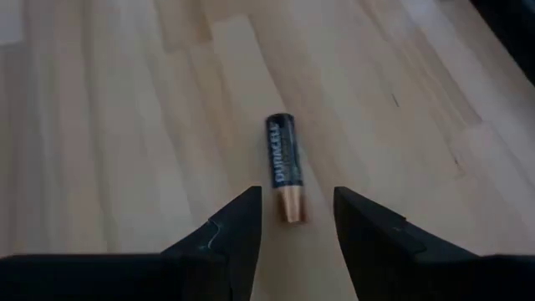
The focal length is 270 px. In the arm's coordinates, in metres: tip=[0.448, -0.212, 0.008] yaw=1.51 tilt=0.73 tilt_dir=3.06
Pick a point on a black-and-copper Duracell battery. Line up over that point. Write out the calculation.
Black-and-copper Duracell battery: at (287, 176)
Going straight down, the gripper lands at: (296, 199)
Offset right in the picture ~ -0.004 m
Offset up in the picture ~ 0.010 m
Picture right, in the arm's axes = (cos(yaw), sin(yaw)) = (cos(1.51), sin(1.51)) = (0.061, 0.998)
Picture up, in the arm's axes = (-sin(yaw), cos(yaw)) = (-0.998, 0.061)
Move = offset right * picture right + offset up * picture up = -0.004 * (0.061, 0.998) + 0.010 * (-0.998, 0.061) = (-0.010, -0.003) m
Target = tip + move = (0.448, -0.212) + (-0.010, -0.003) = (0.438, -0.215) m
Distance to move = sqrt((-0.010)**2 + (-0.003)**2) = 0.010 m
Lined up to begin with (within 0.02 m)? 0.010 < 0.02, so yes
